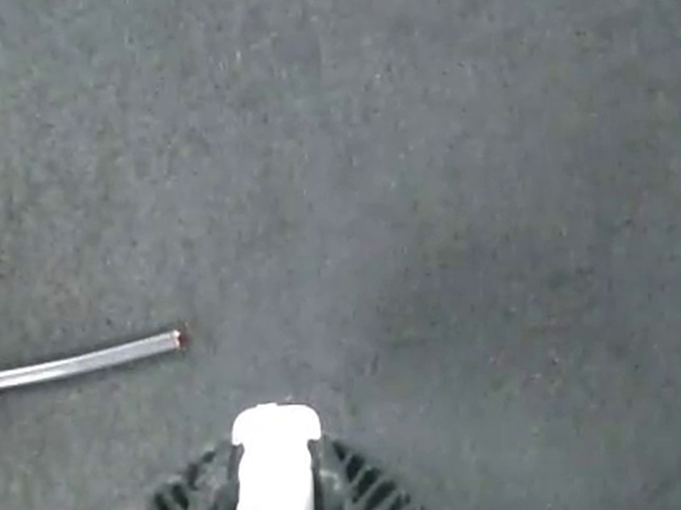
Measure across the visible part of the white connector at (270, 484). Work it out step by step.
True size ≈ 1.2 cm
Edge pixels: (239, 484), (313, 484)
Size in pixels = 313 - 239 = 74 px
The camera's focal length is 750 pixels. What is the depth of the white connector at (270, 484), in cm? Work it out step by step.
Distance from the camera = focal length * true size / size in pixels = 750 * 1.2 / 74 = 12.2 cm
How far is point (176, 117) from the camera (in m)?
0.17
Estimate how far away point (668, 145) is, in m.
0.18
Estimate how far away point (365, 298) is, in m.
0.18
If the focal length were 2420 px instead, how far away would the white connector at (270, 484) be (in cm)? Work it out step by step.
Distance from the camera = focal length * true size / size in pixels = 2420 * 1.2 / 74 = 39.2 cm
